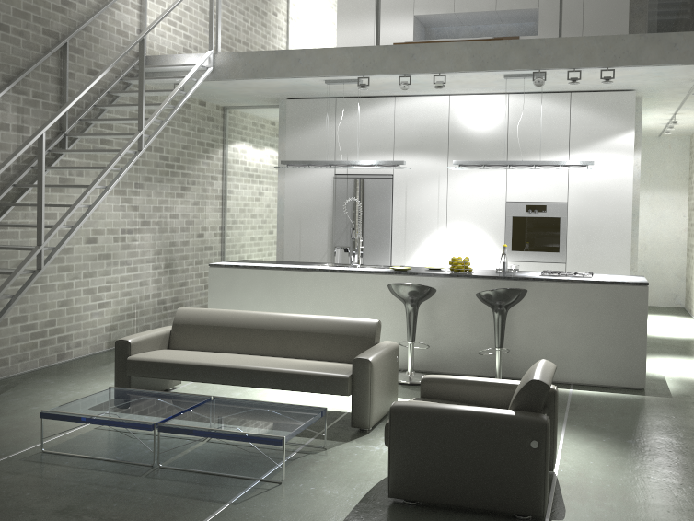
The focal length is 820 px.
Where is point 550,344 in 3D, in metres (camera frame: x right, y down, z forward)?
(1.91, 0.79, 7.68)

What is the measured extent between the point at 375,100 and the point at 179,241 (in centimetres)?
304

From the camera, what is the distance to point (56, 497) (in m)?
4.41

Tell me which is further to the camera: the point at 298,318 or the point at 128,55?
the point at 128,55

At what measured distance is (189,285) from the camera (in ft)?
34.8

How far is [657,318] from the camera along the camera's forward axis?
1286 cm

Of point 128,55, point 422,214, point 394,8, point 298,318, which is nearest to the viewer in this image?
point 298,318

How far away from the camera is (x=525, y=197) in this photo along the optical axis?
31.3 ft

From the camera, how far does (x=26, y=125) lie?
7472 millimetres

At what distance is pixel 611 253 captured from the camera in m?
9.28

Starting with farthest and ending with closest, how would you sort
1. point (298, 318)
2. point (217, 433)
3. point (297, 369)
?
point (298, 318)
point (297, 369)
point (217, 433)

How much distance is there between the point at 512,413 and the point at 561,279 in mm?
3619

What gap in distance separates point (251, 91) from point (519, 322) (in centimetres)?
438

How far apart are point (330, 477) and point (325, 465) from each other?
23 cm

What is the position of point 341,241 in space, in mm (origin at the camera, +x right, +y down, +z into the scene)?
(-63, -237, 10192)

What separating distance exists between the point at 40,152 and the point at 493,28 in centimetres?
812

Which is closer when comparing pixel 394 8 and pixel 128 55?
pixel 128 55

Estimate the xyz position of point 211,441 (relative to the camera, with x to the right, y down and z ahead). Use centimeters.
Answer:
(-91, 122, 553)

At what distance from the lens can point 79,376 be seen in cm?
750

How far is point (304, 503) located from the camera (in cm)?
441

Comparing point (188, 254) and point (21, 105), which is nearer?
point (21, 105)

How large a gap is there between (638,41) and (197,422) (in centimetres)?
547

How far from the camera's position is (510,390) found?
4.99 metres
